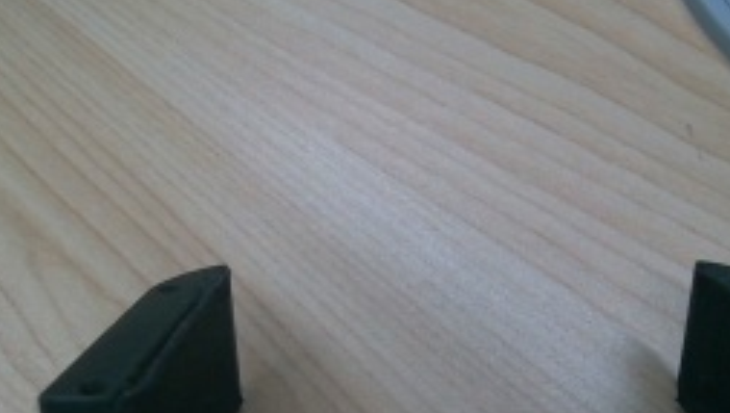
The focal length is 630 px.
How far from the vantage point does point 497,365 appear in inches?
4.03

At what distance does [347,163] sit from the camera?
0.418ft

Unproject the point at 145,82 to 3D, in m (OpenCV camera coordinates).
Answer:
(-0.047, -0.027, 0.142)

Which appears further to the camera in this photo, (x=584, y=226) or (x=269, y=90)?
(x=269, y=90)

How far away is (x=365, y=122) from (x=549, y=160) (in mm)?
39

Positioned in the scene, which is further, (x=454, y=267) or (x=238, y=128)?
(x=238, y=128)

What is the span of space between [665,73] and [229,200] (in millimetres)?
98

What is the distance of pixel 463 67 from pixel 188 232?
0.225ft

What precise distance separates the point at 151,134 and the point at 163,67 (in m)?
0.019

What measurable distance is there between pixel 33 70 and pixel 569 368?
0.425 feet

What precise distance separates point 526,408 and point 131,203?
83 mm

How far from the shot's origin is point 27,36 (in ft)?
0.500

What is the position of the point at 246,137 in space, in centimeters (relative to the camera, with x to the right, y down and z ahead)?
(-2.4, -1.4, 13.2)

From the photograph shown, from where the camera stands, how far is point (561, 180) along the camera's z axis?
0.402 feet

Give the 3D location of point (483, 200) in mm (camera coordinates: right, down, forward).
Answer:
(23, -1, 121)

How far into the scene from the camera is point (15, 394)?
0.104 m

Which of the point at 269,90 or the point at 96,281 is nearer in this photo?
the point at 96,281

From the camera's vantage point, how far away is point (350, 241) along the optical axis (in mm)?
117

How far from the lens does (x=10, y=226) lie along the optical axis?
0.403 feet

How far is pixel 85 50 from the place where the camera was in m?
0.149

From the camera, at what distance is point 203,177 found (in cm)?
12.7
